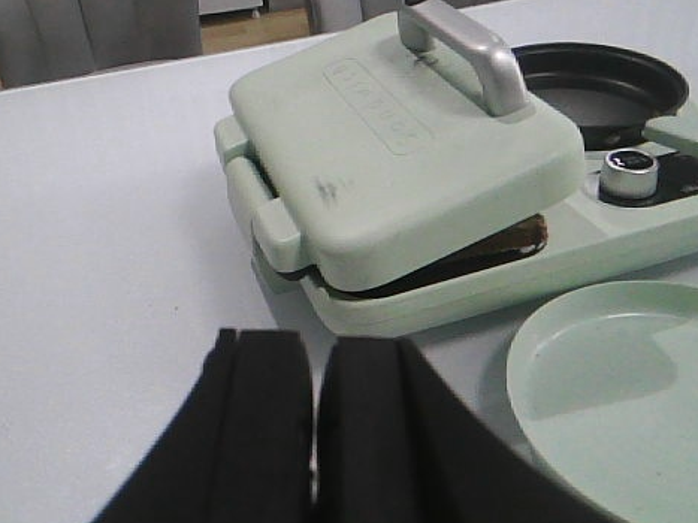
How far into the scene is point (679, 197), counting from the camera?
471 mm
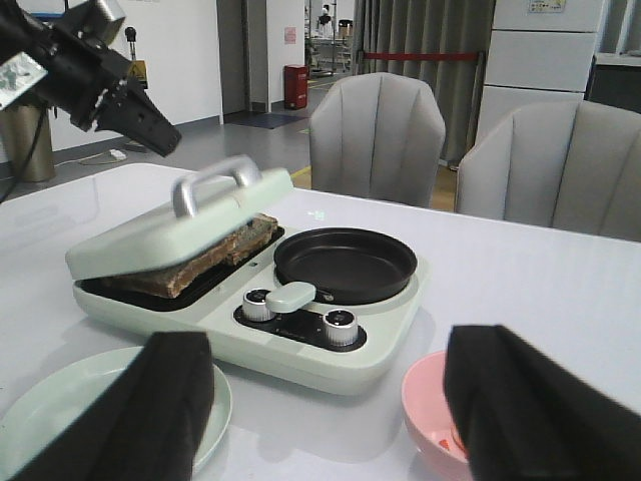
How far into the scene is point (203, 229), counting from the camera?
474 mm
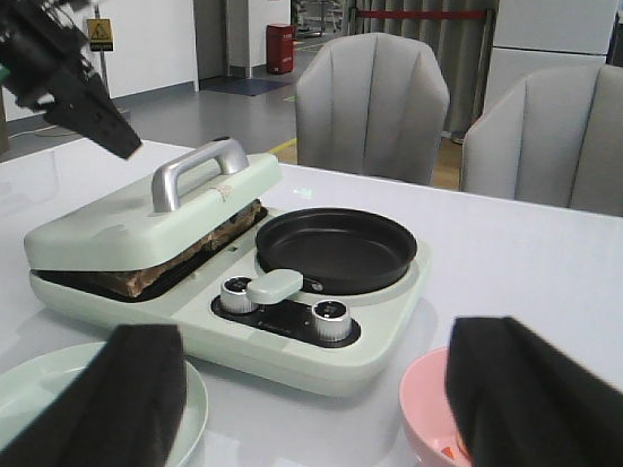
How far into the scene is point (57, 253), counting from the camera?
496 mm
